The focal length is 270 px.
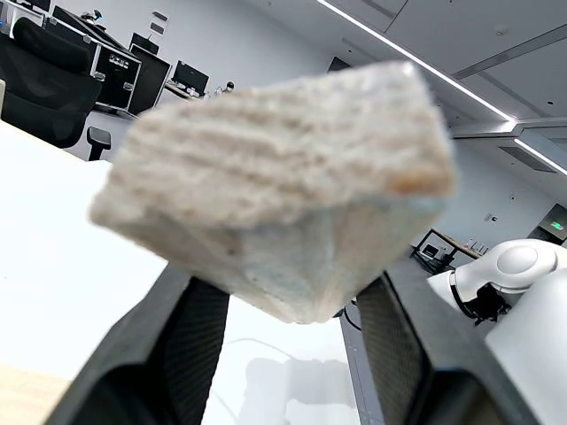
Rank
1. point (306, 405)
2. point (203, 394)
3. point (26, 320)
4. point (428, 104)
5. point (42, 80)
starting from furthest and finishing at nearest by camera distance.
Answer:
point (42, 80) > point (306, 405) > point (26, 320) > point (203, 394) > point (428, 104)

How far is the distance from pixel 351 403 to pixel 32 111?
1668mm

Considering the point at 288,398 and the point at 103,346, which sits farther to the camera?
the point at 288,398

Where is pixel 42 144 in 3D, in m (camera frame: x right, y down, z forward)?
(-0.560, -0.197, 0.606)

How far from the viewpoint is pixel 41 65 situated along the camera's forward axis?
1.220 m

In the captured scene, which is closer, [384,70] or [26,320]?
[384,70]

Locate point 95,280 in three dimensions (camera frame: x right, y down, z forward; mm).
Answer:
(-264, 66, 366)

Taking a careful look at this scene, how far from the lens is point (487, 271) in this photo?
31.5 centimetres

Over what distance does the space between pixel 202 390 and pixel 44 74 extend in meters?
1.778

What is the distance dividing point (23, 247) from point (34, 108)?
50.57 inches

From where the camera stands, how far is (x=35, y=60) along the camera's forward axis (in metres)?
1.210

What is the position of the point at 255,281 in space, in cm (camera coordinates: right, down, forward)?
(-0.8, 1.1, 6.1)

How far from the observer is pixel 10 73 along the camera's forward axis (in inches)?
45.58

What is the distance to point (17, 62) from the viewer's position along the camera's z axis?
3.849 ft

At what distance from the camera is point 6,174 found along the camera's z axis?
1.515ft

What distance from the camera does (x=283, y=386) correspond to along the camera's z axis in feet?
1.199

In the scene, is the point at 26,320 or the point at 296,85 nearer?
the point at 296,85

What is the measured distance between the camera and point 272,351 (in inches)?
16.18

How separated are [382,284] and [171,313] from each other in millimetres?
49

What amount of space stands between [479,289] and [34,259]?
560mm

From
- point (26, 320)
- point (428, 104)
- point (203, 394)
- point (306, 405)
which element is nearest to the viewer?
point (428, 104)

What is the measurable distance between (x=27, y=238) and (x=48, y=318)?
0.155 meters

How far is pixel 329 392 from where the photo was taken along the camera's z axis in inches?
15.52
